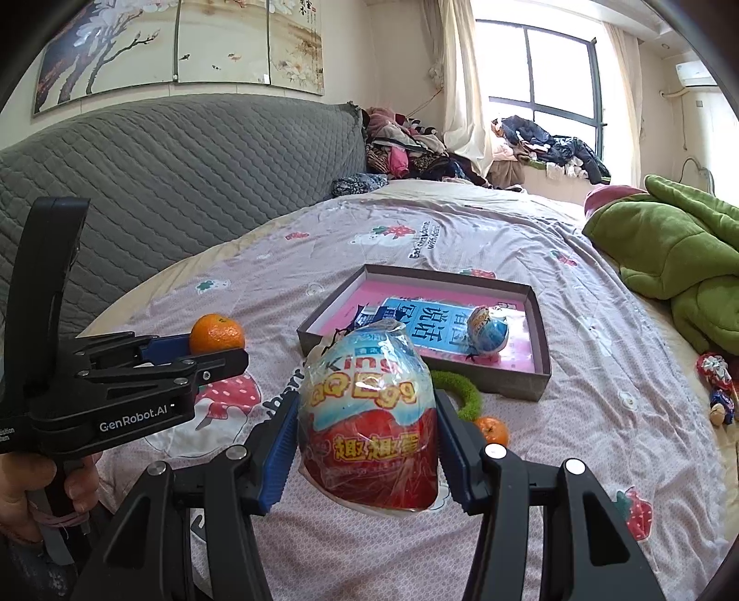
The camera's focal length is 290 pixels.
Find the distance between the big toy egg at pixel (367, 416) and the camera.
=> 8.4 centimetres
Find the distance between point (329, 119) and the camera.
=> 131.4 centimetres
Find the distance between point (451, 355) and the camera.
=> 33.1 centimetres
Find the distance between point (596, 252) and the camera.
=> 53.6 centimetres
Find the distance between point (321, 225) and the camera.
=> 81.0 centimetres
